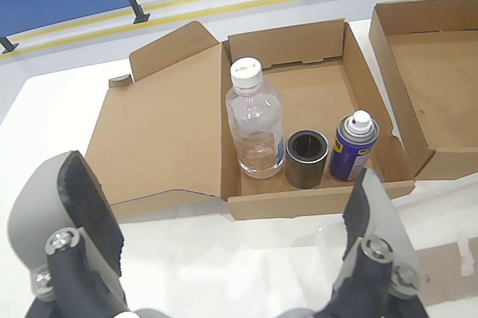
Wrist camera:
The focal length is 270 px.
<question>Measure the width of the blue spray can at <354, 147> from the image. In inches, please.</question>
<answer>1.7 in</answer>
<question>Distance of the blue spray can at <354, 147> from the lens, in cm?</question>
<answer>29.5 cm</answer>
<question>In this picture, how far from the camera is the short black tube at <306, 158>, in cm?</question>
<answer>31.6 cm</answer>
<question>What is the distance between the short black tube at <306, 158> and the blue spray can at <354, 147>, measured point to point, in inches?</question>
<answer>2.1 in</answer>
